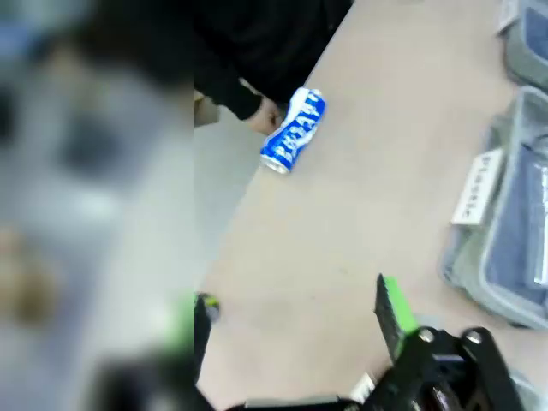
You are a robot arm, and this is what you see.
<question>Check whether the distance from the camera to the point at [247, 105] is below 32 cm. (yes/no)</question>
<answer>no</answer>
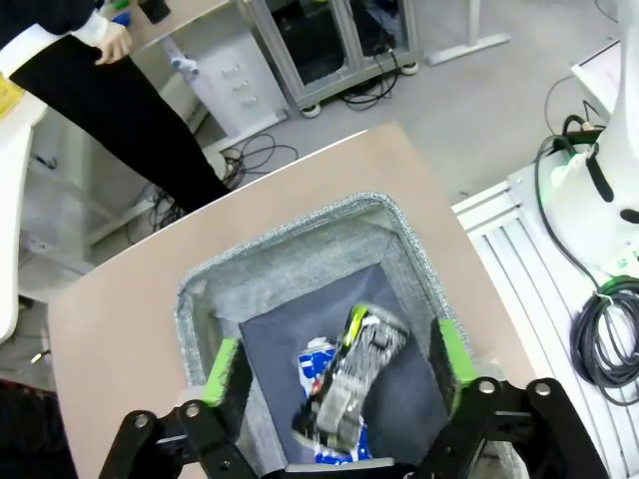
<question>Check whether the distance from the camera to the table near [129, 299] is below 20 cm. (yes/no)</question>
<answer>no</answer>
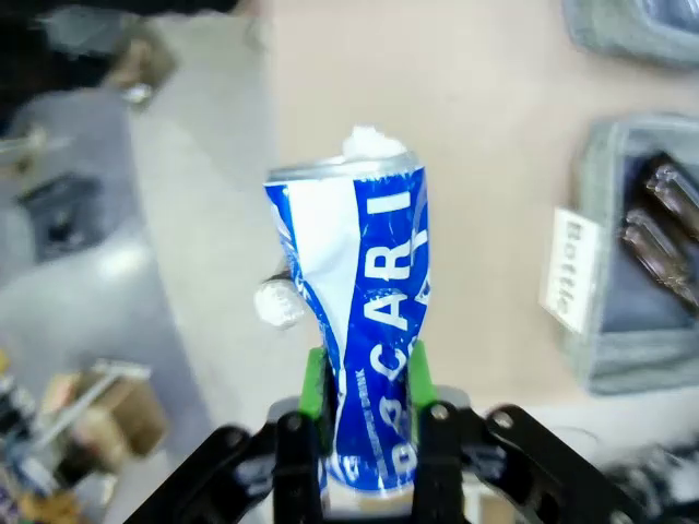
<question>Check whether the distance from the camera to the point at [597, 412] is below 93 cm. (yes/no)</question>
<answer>yes</answer>
